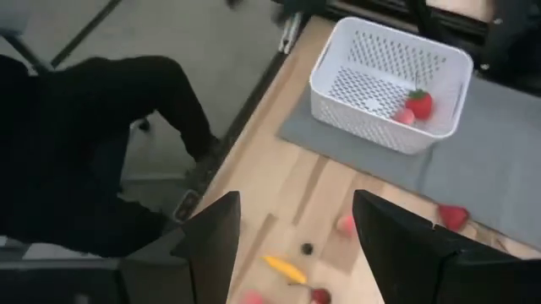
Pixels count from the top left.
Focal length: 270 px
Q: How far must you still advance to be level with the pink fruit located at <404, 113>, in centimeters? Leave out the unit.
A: 31
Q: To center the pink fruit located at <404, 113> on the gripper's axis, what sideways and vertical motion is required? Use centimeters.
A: right 19 / down 3
